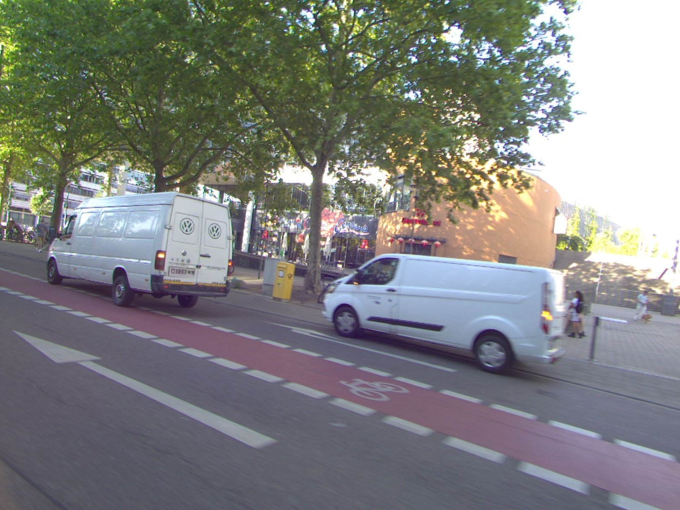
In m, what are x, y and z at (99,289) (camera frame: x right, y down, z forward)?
(-7.19, 1.00, 12.92)

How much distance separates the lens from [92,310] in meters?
8.93

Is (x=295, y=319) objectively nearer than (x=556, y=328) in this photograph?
No

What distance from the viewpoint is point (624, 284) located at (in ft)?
128

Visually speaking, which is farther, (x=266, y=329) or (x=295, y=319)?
(x=295, y=319)

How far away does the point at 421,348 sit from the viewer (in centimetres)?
936

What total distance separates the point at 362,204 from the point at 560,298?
547 inches

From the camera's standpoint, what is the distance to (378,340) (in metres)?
9.62

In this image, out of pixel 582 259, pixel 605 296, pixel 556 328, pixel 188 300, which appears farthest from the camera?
pixel 582 259

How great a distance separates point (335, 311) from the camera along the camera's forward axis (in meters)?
9.68

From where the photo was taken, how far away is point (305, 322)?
11.3m

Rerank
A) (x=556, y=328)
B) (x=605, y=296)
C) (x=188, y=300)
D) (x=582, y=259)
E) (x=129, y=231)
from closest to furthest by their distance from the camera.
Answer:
1. (x=556, y=328)
2. (x=129, y=231)
3. (x=188, y=300)
4. (x=605, y=296)
5. (x=582, y=259)

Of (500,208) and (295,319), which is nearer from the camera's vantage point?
(295,319)

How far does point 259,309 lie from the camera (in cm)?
1270

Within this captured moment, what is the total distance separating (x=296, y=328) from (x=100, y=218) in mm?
5721

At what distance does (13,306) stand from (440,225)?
31670mm

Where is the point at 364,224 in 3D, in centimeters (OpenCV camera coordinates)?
(280, -333, 4736)

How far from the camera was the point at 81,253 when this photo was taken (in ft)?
36.7

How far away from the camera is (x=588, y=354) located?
1074cm

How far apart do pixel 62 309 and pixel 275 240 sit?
4560 centimetres

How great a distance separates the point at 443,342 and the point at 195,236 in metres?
5.66

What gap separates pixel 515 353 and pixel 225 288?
252 inches

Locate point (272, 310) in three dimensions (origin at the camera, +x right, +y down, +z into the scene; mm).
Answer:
(-2004, 1612, 12658)
